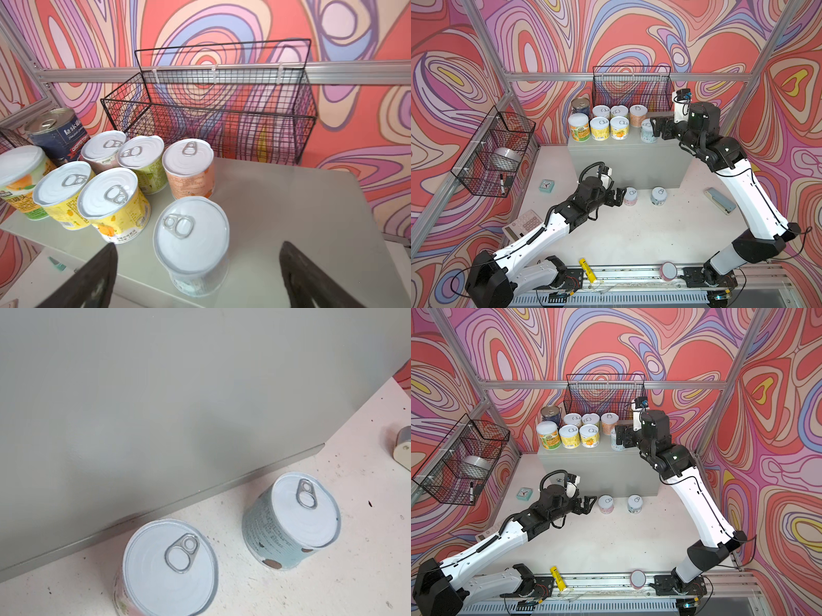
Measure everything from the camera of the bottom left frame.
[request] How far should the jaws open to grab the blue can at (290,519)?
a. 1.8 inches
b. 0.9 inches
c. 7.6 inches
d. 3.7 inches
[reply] d
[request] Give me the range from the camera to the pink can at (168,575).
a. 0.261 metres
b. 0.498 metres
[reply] a
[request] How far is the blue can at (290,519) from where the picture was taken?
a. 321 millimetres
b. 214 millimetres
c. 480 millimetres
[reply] a
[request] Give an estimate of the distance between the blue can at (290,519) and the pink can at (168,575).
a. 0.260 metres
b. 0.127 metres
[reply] b
